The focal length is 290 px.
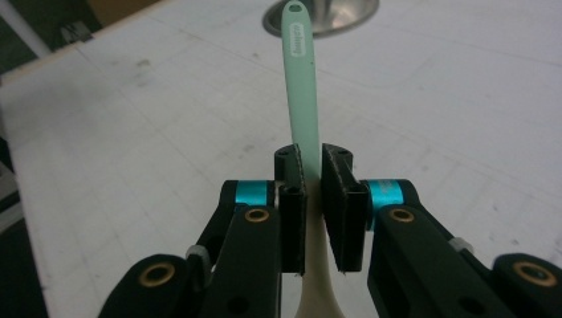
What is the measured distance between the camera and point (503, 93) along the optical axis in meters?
0.214

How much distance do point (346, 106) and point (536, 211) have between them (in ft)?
0.453

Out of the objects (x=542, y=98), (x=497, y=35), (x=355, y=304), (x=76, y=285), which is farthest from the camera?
(x=497, y=35)

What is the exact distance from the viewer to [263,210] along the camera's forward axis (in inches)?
2.81

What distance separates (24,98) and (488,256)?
51.3cm

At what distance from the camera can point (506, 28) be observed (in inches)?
10.49

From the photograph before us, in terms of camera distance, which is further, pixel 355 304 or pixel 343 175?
pixel 355 304

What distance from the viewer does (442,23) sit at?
0.965 ft

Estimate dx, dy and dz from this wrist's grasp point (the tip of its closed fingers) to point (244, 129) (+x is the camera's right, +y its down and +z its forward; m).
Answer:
(-0.040, -0.032, 0.133)

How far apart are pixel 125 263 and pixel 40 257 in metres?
0.070

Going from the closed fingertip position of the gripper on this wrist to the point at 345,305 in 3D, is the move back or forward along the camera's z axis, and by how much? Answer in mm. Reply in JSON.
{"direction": "forward", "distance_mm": 30}

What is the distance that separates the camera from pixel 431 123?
0.682 feet

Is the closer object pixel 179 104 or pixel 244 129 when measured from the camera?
pixel 244 129

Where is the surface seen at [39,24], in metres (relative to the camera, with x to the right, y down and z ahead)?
(-1.695, -0.942, 2.010)

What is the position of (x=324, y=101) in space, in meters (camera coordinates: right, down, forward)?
(0.037, -0.049, 0.248)

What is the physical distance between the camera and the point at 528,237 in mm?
146

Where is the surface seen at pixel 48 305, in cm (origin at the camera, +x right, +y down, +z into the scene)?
(-14.2, 9.0, 17.5)

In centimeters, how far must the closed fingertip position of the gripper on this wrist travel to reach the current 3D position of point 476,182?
12.4

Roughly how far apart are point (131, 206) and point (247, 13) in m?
0.321

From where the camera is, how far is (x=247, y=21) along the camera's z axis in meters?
0.394

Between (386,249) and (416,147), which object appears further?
(416,147)

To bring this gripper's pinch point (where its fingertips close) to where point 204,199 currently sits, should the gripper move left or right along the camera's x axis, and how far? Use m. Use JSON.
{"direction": "left", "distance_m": 0.062}

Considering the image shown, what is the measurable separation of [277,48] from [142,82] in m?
0.163

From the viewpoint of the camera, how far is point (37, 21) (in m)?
2.000

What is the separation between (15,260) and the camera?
208mm

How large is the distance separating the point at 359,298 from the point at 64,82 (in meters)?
0.442

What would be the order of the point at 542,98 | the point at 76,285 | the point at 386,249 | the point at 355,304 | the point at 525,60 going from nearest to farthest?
the point at 386,249 < the point at 355,304 < the point at 76,285 < the point at 542,98 < the point at 525,60
